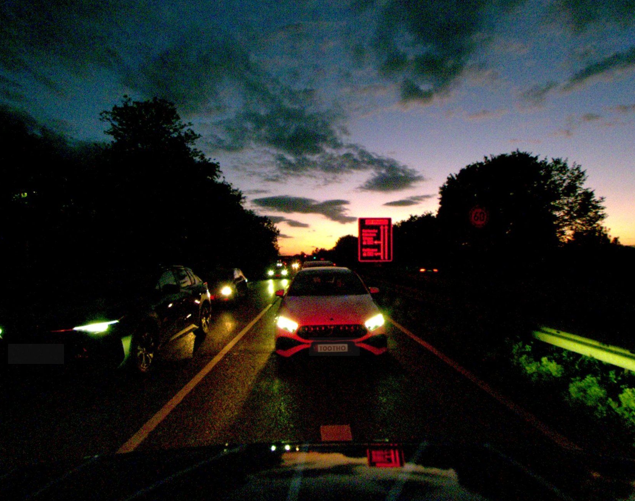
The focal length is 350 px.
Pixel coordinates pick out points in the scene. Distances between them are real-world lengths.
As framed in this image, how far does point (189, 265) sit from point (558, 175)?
3504 centimetres

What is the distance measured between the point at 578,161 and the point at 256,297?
28.9m

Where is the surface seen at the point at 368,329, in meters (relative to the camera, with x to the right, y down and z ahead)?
(0.72, 1.14, 5.05)

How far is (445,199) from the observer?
1575 inches

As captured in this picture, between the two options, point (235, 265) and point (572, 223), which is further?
point (235, 265)

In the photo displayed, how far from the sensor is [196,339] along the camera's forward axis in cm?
731

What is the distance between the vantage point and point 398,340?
7.29m

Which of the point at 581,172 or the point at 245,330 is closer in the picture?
the point at 245,330

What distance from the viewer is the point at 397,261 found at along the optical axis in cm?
7394

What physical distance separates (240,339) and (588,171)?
34.4 m

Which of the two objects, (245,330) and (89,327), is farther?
(245,330)

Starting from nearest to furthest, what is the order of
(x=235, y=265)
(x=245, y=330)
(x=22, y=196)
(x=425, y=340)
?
(x=425, y=340) < (x=245, y=330) < (x=22, y=196) < (x=235, y=265)

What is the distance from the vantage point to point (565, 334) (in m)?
4.89

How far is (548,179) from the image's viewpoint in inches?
1178

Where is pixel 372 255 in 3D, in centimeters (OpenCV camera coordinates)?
(404, 40, 2641)

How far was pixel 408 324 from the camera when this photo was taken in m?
9.10

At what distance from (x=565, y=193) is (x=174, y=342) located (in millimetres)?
32158

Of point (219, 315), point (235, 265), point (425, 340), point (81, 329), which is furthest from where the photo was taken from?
point (235, 265)

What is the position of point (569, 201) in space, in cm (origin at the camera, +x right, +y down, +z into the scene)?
(1969, -384, 2846)

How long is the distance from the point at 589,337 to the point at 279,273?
110 ft

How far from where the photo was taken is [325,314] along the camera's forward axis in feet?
18.1

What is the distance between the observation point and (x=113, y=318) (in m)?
4.59

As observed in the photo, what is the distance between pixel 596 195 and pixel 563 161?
12.7 feet
